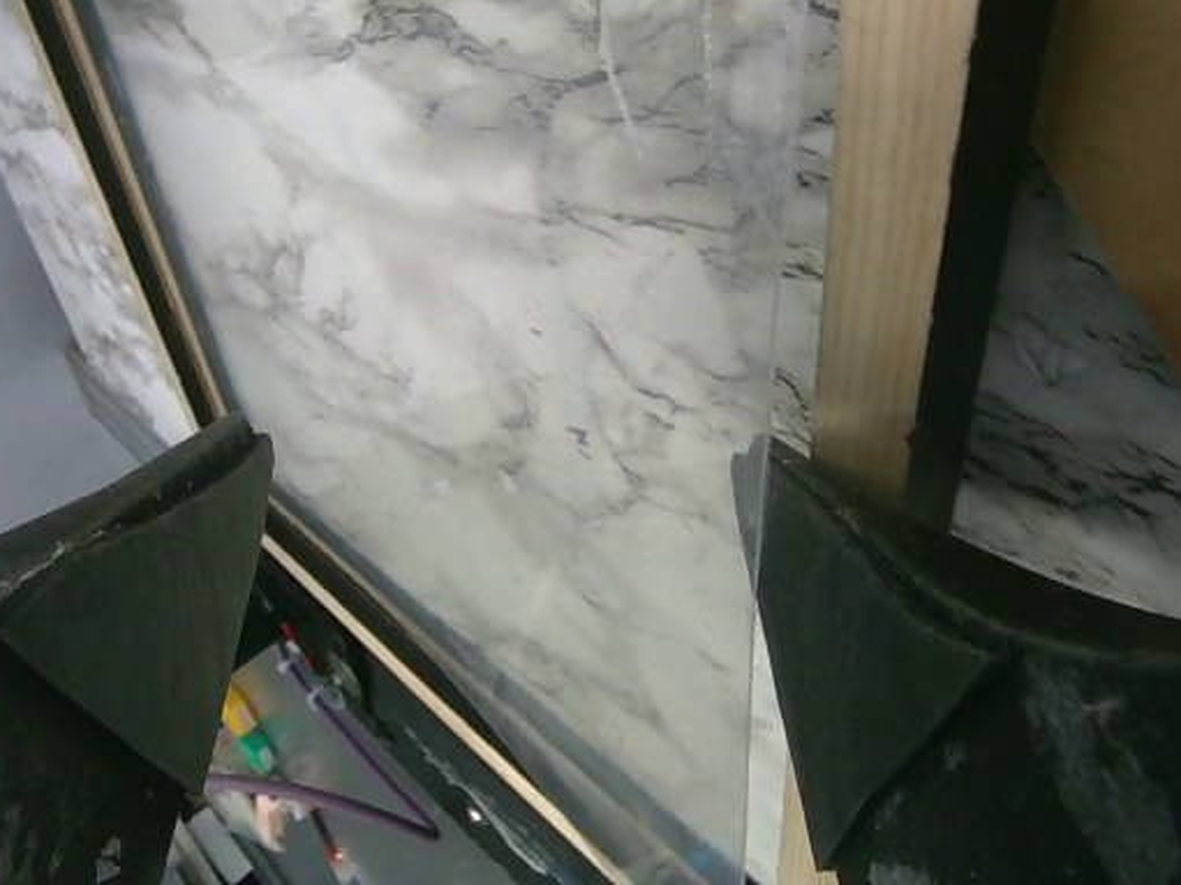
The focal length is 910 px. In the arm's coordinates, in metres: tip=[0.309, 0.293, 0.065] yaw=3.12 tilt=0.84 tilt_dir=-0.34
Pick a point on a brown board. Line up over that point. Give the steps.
Brown board: pixel (1175, 54)
Where the gripper would land: (687, 332)
Error right in the picture ≈ 0.062 m
Error up in the picture ≈ 0.071 m
Picture right, in the arm's axes = (cos(yaw), sin(yaw)) = (cos(3.12), sin(3.12)) = (-1.000, 0.022)
Picture up, in the arm's axes = (-sin(yaw), cos(yaw)) = (-0.022, -1.000)
Move = error right × picture right + error up × picture up = 0.062 × (-1.000, 0.022) + 0.071 × (-0.022, -1.000) = (-0.064, -0.070) m
New position = tip + move = (0.309, 0.293) + (-0.064, -0.070) = (0.245, 0.223) m
Length of the move = √((-0.064)² + (-0.070)²) = 0.095 m
Lined up before the move (within 0.02 m)? 0.095 ≥ 0.02, so no
